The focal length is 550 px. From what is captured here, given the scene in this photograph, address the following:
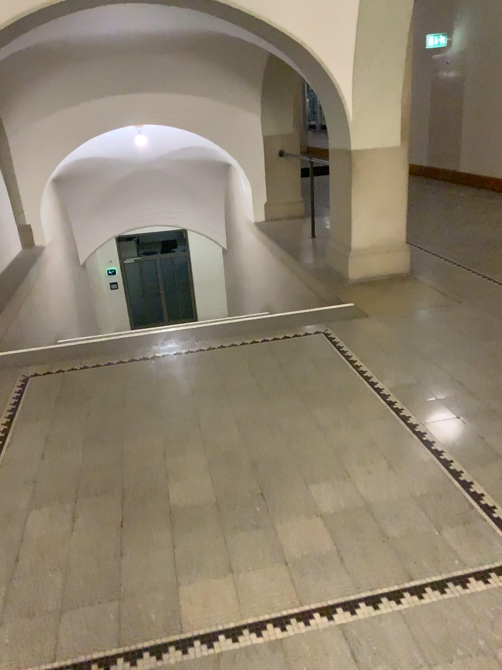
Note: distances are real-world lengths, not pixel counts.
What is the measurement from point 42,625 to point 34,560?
33cm

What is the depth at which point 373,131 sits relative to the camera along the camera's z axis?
15.3 ft

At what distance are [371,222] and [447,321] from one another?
54.6 inches

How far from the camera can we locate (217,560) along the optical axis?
2.05 meters

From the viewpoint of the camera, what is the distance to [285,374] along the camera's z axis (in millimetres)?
3449

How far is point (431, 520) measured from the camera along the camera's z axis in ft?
7.09

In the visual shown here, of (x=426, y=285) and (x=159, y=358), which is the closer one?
(x=159, y=358)

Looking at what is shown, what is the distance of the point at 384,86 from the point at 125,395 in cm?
325

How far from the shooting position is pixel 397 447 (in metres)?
2.62

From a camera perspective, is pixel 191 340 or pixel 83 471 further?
pixel 191 340

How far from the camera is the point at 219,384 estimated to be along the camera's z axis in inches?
134

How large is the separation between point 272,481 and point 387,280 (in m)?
2.98

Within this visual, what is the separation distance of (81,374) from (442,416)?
2275 millimetres

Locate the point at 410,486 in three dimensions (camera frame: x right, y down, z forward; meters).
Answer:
(0.68, 0.68, 2.35)

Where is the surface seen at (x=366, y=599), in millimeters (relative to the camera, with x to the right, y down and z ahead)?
(386, 903, 1844)

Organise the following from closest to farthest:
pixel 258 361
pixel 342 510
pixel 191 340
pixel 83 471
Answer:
pixel 342 510 < pixel 83 471 < pixel 258 361 < pixel 191 340

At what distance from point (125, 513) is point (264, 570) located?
0.67 metres

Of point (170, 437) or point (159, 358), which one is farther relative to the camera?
point (159, 358)

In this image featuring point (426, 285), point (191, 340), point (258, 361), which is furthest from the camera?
point (426, 285)

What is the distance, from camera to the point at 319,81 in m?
4.62

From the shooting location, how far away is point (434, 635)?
1.70m

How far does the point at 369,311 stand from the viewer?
169 inches

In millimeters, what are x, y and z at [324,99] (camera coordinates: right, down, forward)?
(634, -1945, 4730)
